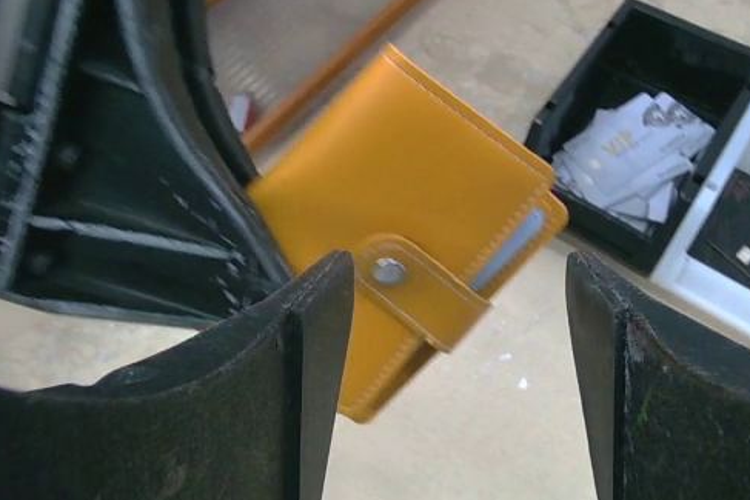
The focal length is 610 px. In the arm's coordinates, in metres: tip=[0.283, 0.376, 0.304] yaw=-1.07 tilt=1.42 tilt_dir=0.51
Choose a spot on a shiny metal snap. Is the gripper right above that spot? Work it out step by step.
Shiny metal snap: at (388, 271)
Spot straight below the gripper: (468, 313)
Gap right in the image ≈ -0.022 m
Gap up in the image ≈ 0.008 m
Image right, in the arm's axes = (cos(yaw), sin(yaw)) = (cos(-1.07), sin(-1.07)) = (0.480, -0.877)
Image up, in the arm's axes = (-sin(yaw), cos(yaw)) = (0.877, 0.480)
Move = gap right × image right + gap up × image up = -0.022 × (0.480, -0.877) + 0.008 × (0.877, 0.480) = (-0.004, 0.023) m
Target = tip + move = (0.283, 0.376) + (-0.004, 0.023) = (0.279, 0.399) m
Length of the move = √((-0.004)² + 0.023²) = 0.023 m
Lined up (within 0.02 m)? 0.023 ≥ 0.02, so no
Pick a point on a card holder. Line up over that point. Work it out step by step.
Card holder: at (399, 179)
Spot straight below the gripper: (468, 313)
Gap right in the image ≈ -0.017 m
Gap up in the image ≈ 0.030 m
Image right, in the arm's axes = (cos(yaw), sin(yaw)) = (cos(-1.07), sin(-1.07)) = (0.480, -0.877)
Image up, in the arm's axes = (-sin(yaw), cos(yaw)) = (0.877, 0.480)
Move = gap right × image right + gap up × image up = -0.017 × (0.480, -0.877) + 0.030 × (0.877, 0.480) = (0.018, 0.029) m
Target = tip + move = (0.283, 0.376) + (0.018, 0.029) = (0.301, 0.405) m
Length of the move = √(0.018² + 0.029²) = 0.034 m
Lined up before the move (within 0.02 m)? 0.034 ≥ 0.02, so no
